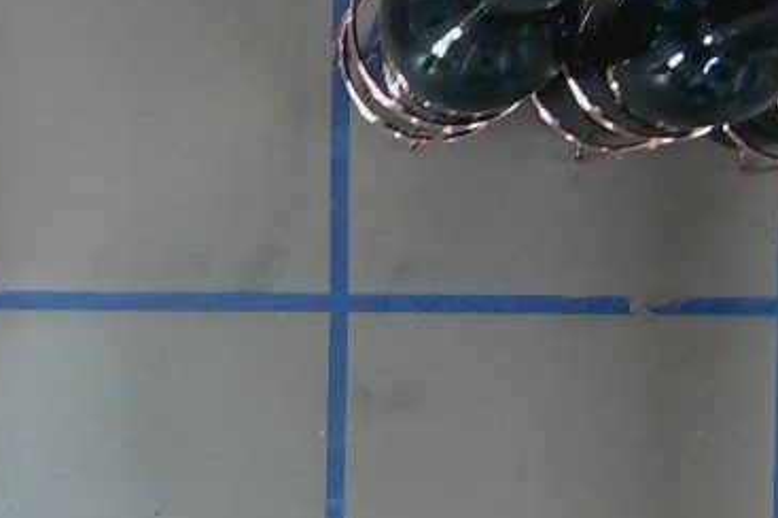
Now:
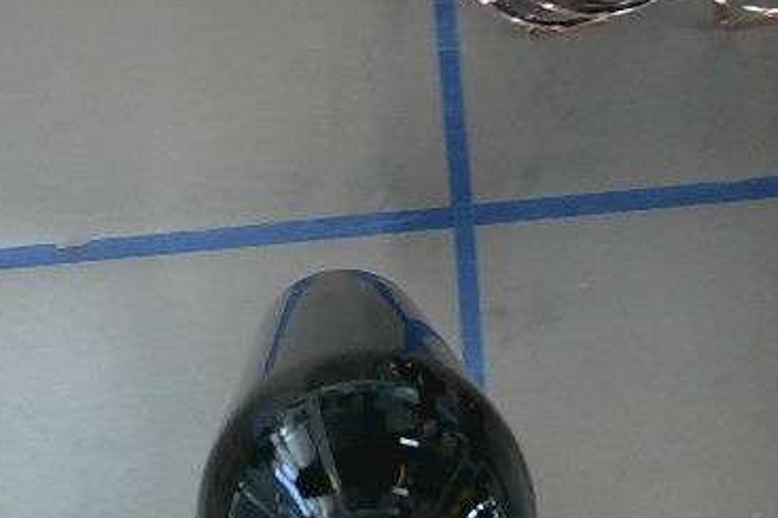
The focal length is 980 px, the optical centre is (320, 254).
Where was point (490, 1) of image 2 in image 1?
[376, 117]
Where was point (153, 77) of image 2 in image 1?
[79, 152]
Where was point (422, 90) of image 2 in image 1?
[314, 188]
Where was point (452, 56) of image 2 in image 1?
[342, 162]
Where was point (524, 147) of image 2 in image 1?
[398, 248]
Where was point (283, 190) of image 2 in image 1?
[182, 263]
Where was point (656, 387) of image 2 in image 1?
[500, 476]
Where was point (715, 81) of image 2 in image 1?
[567, 208]
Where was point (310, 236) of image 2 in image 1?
[202, 307]
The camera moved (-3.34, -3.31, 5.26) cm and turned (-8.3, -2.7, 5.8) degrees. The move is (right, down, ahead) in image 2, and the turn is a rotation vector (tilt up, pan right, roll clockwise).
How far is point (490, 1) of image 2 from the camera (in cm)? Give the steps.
In image 1: (376, 117)
Lens distortion: small
With the camera's turn undone = (376, 117) rotated by (8.3, 2.7, -5.8) degrees = (403, -40)
Disparity in x = 403 - 490 = -87 px
Pixels from centre = 403 - 320 = 83 px
Depth = (focal length * move right - pixels from centre * move ahead) / disparity = (980 * (-3.34) - 83 * 5.26) / (-87) = (-3273.2 - 436.58) / (-87) = -3709.78 / (-87) = 42.6 cm
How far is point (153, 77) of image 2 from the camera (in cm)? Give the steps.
In image 1: (79, 152)
Lens distortion: small
With the camera's turn undone = (79, 152) rotated by (8.3, 2.7, -5.8) degrees = (106, 31)
Disparity in x = 106 - 153 = -47 px
Pixels from centre = 106 - 320 = -214 px
Depth = (focal length * move right - pixels from centre * move ahead) / disparity = (980 * (-3.34) - (-214) * 5.26) / (-47) = (-3273.2 - (-1125.64)) / (-47) = -2147.56 / (-47) = 45.7 cm
